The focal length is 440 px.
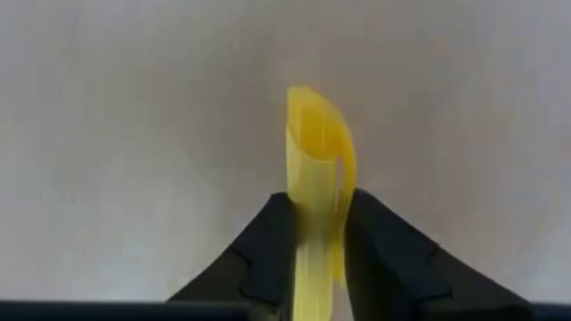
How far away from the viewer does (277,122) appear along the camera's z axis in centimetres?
12.8

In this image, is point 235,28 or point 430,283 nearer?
point 430,283

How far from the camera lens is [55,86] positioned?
12.0cm

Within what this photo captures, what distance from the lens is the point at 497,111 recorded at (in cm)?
13.1

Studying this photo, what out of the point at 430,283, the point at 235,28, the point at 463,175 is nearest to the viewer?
the point at 430,283

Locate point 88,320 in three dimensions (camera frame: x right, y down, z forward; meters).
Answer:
(-0.016, 0.013, 0.035)

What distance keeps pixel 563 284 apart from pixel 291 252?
122 mm

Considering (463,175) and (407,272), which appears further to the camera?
(463,175)

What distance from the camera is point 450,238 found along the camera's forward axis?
0.145 meters

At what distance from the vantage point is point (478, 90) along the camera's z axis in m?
0.128

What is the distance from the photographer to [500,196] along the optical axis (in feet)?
0.462

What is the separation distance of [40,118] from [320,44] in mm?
83

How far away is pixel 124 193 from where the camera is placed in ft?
0.435

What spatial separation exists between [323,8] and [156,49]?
0.153 feet

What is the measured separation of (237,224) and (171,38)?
0.059 metres

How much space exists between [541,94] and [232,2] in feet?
0.300

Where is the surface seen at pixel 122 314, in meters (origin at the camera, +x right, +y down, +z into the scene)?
(-0.013, 0.012, 0.035)

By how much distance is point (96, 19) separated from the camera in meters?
0.114

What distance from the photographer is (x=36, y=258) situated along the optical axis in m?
0.139

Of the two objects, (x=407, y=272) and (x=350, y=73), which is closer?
(x=407, y=272)

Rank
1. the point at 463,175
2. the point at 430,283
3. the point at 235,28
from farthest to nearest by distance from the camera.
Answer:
1. the point at 463,175
2. the point at 235,28
3. the point at 430,283

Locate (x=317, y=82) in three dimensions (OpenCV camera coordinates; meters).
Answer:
(0.009, -0.022, 0.124)

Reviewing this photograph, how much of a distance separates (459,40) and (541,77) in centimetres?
2.7
